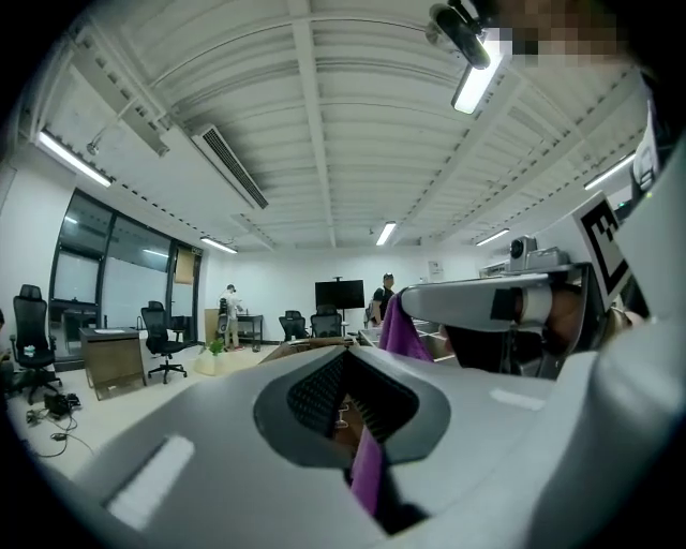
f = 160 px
Q: How far back from the lens is the surface at <306, 360> in cm?
A: 8.3 centimetres.
Q: How far back from the lens is the surface at <337, 354> in cm?
A: 9.5 centimetres.
Q: How far back from the lens is the surface at <300, 364> in cm?
A: 8.0 centimetres.
Q: How far back from the lens is the surface at <453, 376> in cm?
A: 6.0 centimetres.
Q: How far back from the lens is the surface at <401, 390> in cm?
A: 6.3 centimetres.
Q: How far back from the lens is the surface at <345, 354> in cm?
A: 9.9 centimetres.
Q: What's the camera's distance to the surface at <288, 388> in cm?
A: 6.0 centimetres.
